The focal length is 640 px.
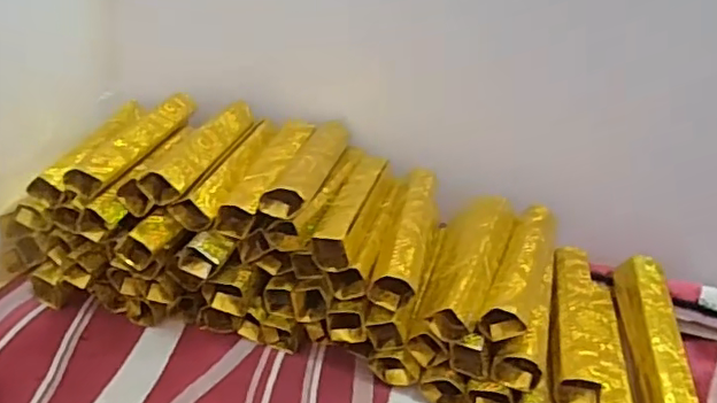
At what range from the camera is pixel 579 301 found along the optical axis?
0.396 meters

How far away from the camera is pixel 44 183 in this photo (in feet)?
1.322

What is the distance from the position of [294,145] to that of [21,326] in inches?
8.46

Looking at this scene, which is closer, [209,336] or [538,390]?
[538,390]

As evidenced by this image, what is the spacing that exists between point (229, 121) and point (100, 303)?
152mm

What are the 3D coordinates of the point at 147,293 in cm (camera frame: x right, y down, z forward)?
(-13.3, 5.8, 39.3)

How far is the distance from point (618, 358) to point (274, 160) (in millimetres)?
241

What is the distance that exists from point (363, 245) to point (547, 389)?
0.128 m

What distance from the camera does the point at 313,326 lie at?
1.332 ft

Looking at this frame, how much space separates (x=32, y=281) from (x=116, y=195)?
0.094m

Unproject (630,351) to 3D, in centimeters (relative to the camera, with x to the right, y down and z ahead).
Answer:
(16.2, 9.1, 39.9)

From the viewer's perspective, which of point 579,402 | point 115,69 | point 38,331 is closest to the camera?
point 579,402

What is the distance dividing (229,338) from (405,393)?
0.114m

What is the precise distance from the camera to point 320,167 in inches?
15.89

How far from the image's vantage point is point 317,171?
1.309 feet

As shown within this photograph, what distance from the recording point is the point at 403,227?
0.390 m

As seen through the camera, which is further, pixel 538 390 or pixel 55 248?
pixel 55 248

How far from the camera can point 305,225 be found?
377mm

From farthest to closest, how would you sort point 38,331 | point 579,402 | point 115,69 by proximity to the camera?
point 115,69
point 38,331
point 579,402

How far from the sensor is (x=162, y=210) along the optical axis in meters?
0.373

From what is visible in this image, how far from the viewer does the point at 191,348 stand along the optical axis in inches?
15.25

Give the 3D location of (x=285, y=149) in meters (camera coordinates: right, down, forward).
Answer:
(-0.050, -0.035, 0.437)
